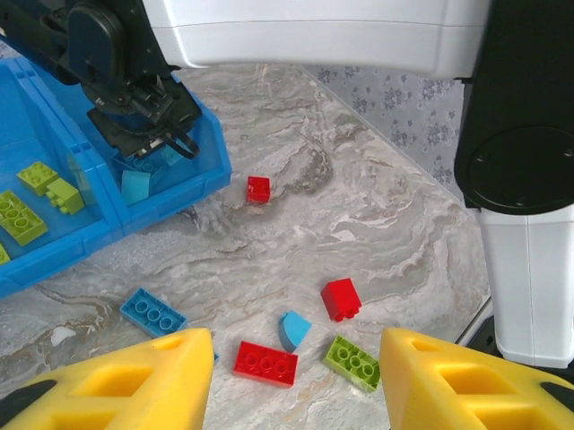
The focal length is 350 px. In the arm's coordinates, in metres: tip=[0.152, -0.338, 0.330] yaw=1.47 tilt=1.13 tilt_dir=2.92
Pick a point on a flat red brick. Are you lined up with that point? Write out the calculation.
Flat red brick: at (265, 363)
Spot straight below the gripper: below the picture
Gap right in the picture ≈ 0.041 m
Gap up in the picture ≈ 0.076 m
Picture right, in the arm's axes = (cos(yaw), sin(yaw)) = (cos(1.47), sin(1.47)) = (0.101, 0.995)
Picture up, in the arm's axes = (-sin(yaw), cos(yaw)) = (-0.995, 0.101)
Move = gap right × picture right + gap up × picture up = 0.041 × (0.101, 0.995) + 0.076 × (-0.995, 0.101) = (-0.071, 0.048) m
Target = tip + move = (0.152, -0.338) + (-0.071, 0.048) = (0.081, -0.290) m
Length of the move = √((-0.071)² + 0.048²) = 0.086 m
Lined up (within 0.02 m)? 0.086 ≥ 0.02, so no
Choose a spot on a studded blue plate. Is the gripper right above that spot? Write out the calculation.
Studded blue plate: at (152, 311)
Spot straight below the gripper: below the picture
Gap right in the picture ≈ -0.085 m
Gap up in the picture ≈ 0.120 m
Picture right, in the arm's axes = (cos(yaw), sin(yaw)) = (cos(1.47), sin(1.47)) = (0.101, 0.995)
Picture up, in the arm's axes = (-sin(yaw), cos(yaw)) = (-0.995, 0.101)
Move = gap right × picture right + gap up × picture up = -0.085 × (0.101, 0.995) + 0.120 × (-0.995, 0.101) = (-0.128, -0.072) m
Target = tip + move = (0.152, -0.338) + (-0.128, -0.072) = (0.024, -0.410) m
Length of the move = √((-0.128)² + (-0.072)²) = 0.147 m
Lined up (within 0.02 m)? 0.147 ≥ 0.02, so no
